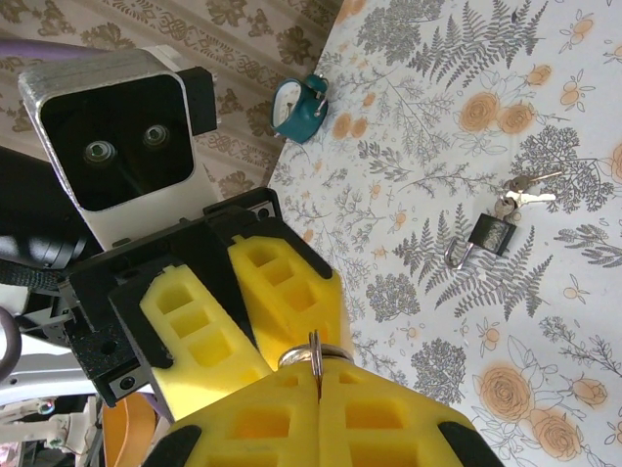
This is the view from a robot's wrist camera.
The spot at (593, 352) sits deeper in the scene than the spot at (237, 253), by 11.5 cm.
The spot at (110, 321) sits 13.8 cm from the camera.
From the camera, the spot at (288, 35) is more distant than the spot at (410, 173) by 26.4 cm.
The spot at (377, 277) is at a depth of 42.4 cm.
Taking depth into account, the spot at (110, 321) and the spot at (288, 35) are 67.2 cm apart.
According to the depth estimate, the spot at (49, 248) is 18.4 cm from the camera.
